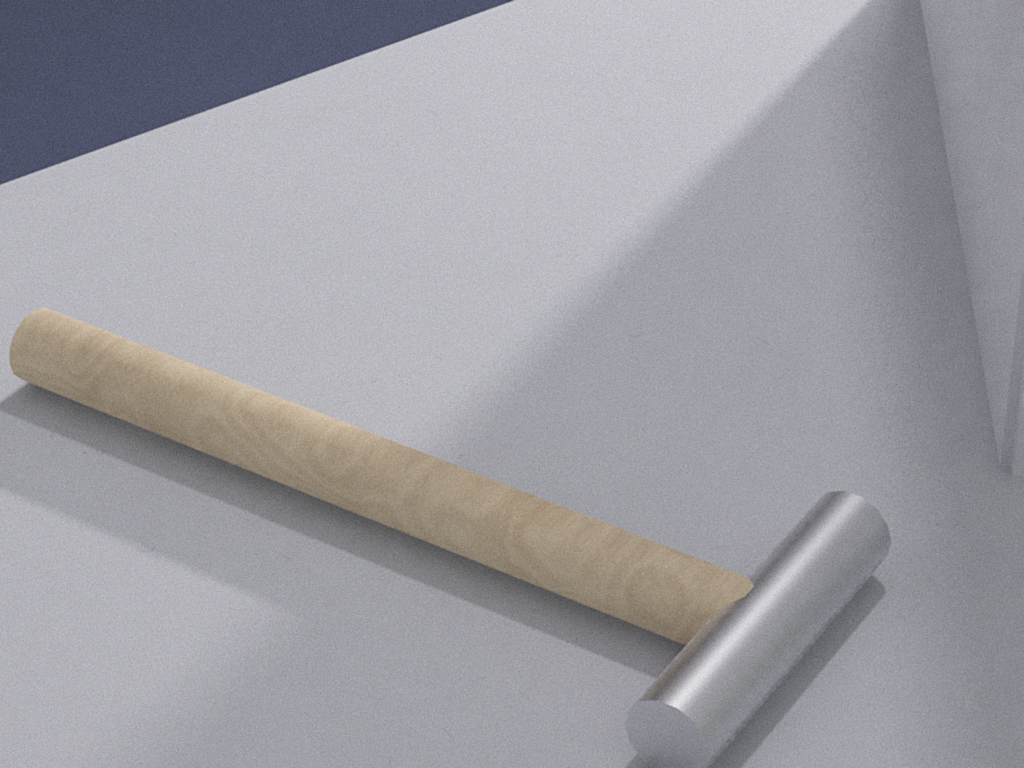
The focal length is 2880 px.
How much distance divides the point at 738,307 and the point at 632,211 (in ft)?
0.23

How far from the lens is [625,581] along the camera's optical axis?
2.734 ft

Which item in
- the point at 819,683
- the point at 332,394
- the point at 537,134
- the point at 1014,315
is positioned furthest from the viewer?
the point at 537,134

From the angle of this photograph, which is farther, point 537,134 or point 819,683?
point 537,134

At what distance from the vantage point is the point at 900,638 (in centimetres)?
84.3

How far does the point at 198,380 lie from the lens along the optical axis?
2.979ft

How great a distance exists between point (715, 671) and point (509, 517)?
0.300 feet

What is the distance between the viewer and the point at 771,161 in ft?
3.49

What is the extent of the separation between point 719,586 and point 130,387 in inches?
8.26

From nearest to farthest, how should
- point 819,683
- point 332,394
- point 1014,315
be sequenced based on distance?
point 819,683 < point 1014,315 < point 332,394

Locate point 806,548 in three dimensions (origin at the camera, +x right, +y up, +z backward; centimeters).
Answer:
(8.5, -4.8, -83.6)

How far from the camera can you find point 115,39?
9.974 feet

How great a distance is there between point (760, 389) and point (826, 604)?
0.435 ft

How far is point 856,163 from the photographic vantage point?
1061 mm

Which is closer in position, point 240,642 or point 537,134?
point 240,642

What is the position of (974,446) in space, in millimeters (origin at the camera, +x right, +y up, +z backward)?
(148, -20, -919)

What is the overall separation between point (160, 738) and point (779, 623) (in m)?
0.18

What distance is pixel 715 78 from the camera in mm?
1113

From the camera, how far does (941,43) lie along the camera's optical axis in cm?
108.7

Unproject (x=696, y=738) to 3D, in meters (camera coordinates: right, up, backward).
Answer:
(0.050, -0.096, -0.782)

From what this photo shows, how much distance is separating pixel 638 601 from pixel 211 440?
0.507ft

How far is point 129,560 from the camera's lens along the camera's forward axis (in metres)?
0.88

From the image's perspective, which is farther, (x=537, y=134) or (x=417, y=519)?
(x=537, y=134)
